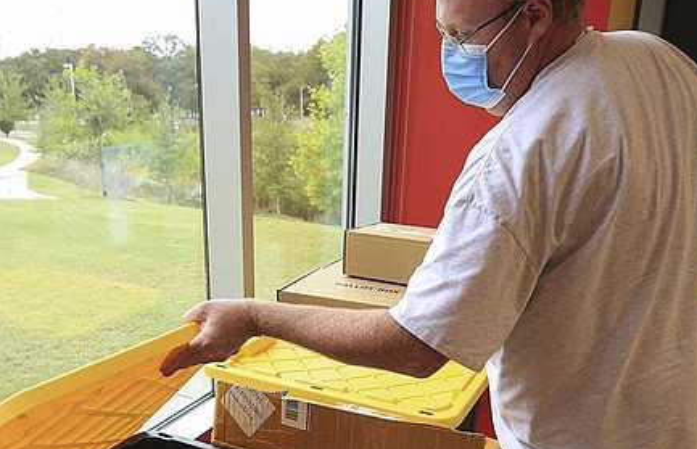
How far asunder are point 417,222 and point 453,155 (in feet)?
1.00

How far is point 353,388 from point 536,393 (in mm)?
313

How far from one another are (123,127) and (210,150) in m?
0.23

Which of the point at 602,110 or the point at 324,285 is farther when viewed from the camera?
the point at 324,285

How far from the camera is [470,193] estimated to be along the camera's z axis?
84 centimetres

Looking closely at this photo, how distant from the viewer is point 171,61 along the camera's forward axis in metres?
1.77

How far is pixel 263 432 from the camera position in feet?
3.91

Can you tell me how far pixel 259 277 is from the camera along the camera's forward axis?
1992 mm

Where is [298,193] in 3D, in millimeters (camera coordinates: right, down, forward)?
(-168, -98, 2298)

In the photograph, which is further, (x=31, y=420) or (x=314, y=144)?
(x=314, y=144)

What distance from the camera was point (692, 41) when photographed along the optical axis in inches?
131

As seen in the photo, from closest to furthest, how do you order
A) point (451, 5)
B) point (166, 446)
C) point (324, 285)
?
point (451, 5) → point (166, 446) → point (324, 285)

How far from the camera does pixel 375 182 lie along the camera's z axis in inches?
106

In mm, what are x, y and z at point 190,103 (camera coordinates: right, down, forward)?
(-415, -312, 1825)

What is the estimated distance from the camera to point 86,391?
90 centimetres

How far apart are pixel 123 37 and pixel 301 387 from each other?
0.99 metres

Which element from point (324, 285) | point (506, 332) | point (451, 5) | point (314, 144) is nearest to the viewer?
point (506, 332)

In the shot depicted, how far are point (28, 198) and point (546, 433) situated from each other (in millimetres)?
1141

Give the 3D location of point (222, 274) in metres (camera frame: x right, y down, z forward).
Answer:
(-0.35, 0.14, 1.90)

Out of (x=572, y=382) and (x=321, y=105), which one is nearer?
(x=572, y=382)

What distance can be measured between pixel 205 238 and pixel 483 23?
1140 mm

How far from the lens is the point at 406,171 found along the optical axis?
270cm

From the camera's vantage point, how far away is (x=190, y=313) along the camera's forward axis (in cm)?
97
